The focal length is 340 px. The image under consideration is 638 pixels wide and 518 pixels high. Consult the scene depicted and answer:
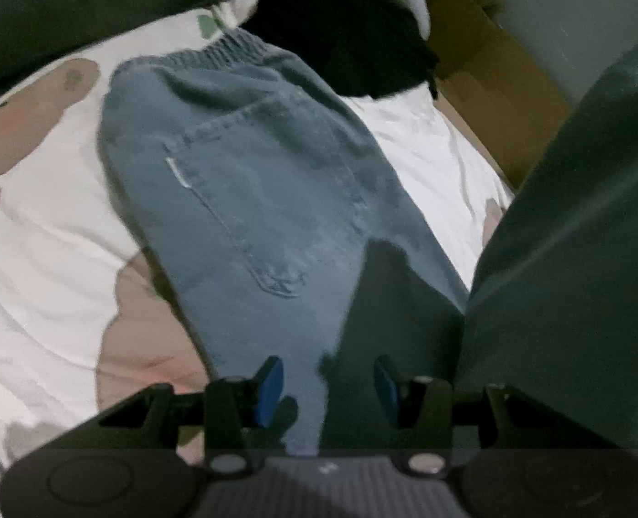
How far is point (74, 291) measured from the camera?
0.194 meters

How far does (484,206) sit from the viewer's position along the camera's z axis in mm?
478

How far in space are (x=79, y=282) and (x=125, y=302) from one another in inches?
1.57

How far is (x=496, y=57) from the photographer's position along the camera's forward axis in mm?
534

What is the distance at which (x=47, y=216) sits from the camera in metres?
0.201

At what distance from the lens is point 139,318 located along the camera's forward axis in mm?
211

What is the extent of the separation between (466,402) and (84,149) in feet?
1.054

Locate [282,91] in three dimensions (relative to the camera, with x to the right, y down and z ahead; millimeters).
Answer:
(-33, -151, 279)

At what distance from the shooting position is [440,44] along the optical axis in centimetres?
59.1

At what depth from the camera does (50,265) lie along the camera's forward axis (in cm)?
19.1

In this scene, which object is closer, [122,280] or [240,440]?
[240,440]

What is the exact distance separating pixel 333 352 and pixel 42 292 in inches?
8.82

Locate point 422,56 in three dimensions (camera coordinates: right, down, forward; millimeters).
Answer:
(149, -306, 425)

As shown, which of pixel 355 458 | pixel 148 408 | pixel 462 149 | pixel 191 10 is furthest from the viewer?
pixel 462 149

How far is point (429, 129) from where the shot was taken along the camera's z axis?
0.497m

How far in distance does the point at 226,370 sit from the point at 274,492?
17.3 cm

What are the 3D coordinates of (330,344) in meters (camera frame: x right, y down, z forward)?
(0.008, 0.064, 0.250)

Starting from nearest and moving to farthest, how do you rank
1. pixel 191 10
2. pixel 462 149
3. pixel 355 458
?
pixel 355 458 → pixel 191 10 → pixel 462 149

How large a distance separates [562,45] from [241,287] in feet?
2.403

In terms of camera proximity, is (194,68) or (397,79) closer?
(194,68)

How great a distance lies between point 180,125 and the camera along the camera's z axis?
9.33 inches

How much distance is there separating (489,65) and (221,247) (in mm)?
660

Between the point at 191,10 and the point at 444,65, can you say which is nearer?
the point at 191,10
